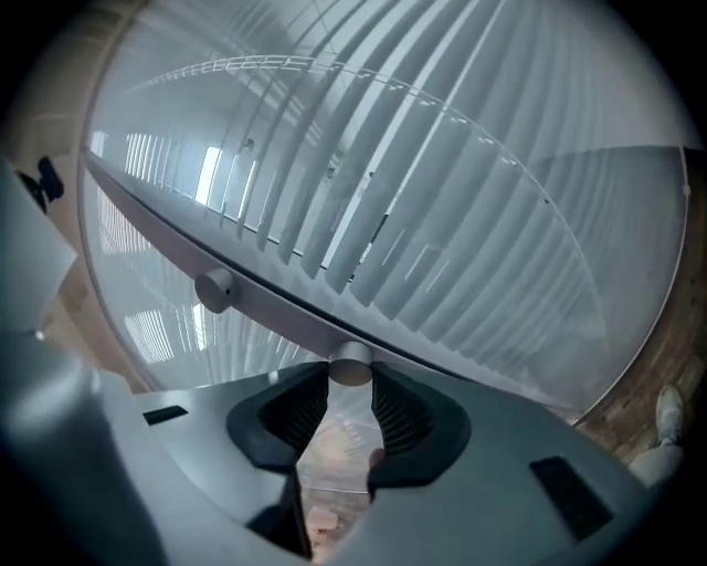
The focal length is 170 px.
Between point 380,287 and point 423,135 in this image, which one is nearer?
point 423,135

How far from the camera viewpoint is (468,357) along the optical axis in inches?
4.90

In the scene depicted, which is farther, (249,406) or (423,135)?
(423,135)

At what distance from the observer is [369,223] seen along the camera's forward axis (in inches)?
4.42

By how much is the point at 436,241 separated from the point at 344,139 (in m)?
0.084

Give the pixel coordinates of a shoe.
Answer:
[671,408]

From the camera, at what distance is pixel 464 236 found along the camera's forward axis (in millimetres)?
91

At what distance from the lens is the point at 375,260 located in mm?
116

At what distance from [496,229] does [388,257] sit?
7.5 centimetres

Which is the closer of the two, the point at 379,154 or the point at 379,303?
the point at 379,154

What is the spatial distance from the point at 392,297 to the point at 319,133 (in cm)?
12.0

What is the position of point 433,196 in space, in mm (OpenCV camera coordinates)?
(48, -49, 85)

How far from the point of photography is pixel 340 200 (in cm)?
10.8

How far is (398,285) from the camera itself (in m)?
0.123

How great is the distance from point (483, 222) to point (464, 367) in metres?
0.123

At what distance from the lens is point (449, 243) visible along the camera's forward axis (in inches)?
3.75

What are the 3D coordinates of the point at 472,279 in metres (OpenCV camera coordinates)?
(0.095, -0.001, 0.114)

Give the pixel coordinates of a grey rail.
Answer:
[266,302]

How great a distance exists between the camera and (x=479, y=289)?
0.115m
